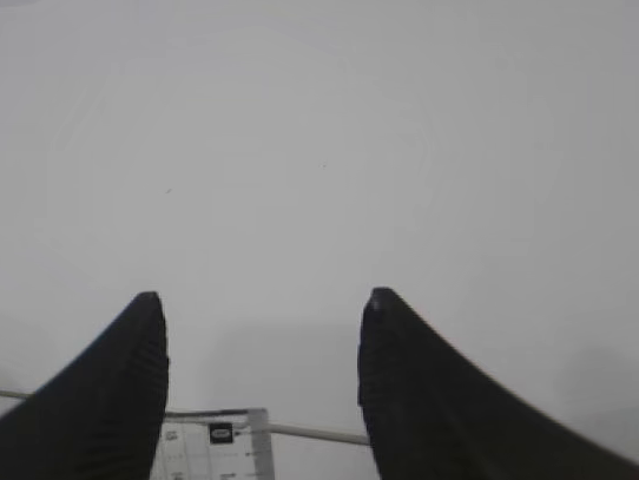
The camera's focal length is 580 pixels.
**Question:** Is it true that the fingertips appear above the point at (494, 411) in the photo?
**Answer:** yes

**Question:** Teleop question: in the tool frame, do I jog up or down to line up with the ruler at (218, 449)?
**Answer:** down

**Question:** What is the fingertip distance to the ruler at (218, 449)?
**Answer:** 17.6 cm

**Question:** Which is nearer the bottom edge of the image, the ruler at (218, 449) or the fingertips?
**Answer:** the ruler at (218, 449)

